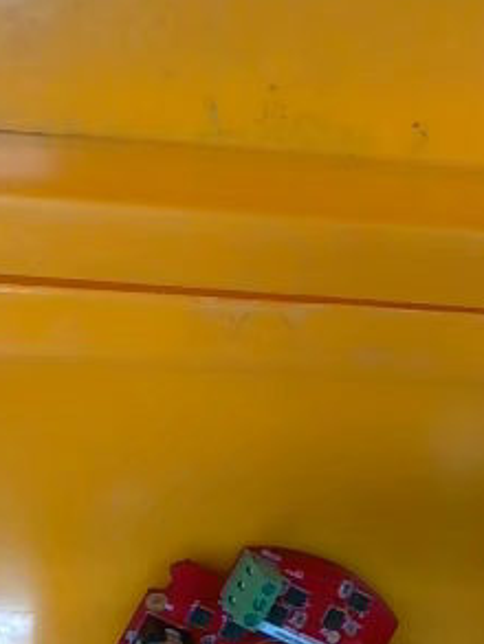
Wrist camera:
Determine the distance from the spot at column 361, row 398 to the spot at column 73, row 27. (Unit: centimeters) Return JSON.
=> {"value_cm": 12.3}
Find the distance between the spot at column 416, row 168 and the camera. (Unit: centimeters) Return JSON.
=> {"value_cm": 22.3}
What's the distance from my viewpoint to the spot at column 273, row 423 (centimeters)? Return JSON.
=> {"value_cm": 24.1}
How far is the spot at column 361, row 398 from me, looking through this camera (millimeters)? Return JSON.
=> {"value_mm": 241}
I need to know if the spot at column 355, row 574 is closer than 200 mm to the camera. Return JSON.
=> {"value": false}
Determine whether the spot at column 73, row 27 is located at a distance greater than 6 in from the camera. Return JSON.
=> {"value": true}
